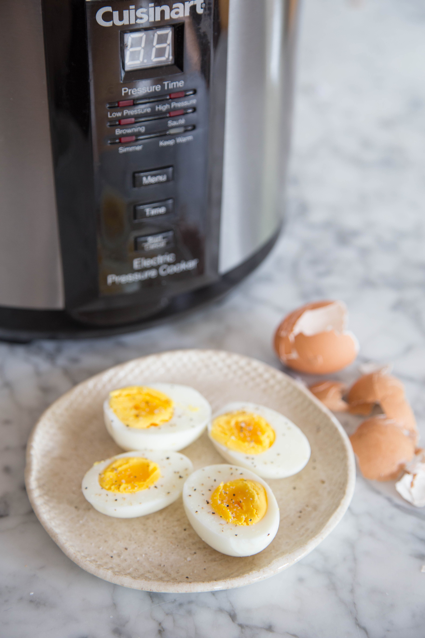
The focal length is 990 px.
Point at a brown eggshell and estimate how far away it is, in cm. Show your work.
Pixel: (313, 345)
Opposite edges: (275, 333), (355, 358)
Apparent span = sqrt((355 - 275)^2 + (358 - 333)^2) = 84 px
True span ≈ 4.9 cm
Depth = focal length * true span / apparent span = 990 * 4.9 / 84 = 57.8 cm
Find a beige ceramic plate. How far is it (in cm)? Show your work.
Pixel: (168, 528)
Opposite edges: (28, 487), (354, 467)
Apparent span = sqrt((354 - 28)^2 + (487 - 467)^2) = 327 px
True span ≈ 17.1 cm
Depth = focal length * true span / apparent span = 990 * 17.1 / 327 = 51.8 cm
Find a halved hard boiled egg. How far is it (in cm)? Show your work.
Pixel: (136, 483)
Opposite edges: (83, 493), (192, 469)
Apparent span = sqrt((192 - 83)^2 + (493 - 469)^2) = 112 px
True span ≈ 5.8 cm
Depth = focal length * true span / apparent span = 990 * 5.8 / 112 = 51.3 cm
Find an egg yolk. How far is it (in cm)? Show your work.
Pixel: (243, 432)
Opposite edges: (212, 425), (274, 439)
Apparent span = sqrt((274 - 212)^2 + (439 - 425)^2) = 64 px
True span ≈ 3.4 cm
Depth = focal length * true span / apparent span = 990 * 3.4 / 64 = 52.6 cm
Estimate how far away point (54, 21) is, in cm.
49.0
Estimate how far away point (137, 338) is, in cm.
63.5
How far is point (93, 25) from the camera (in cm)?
49.2
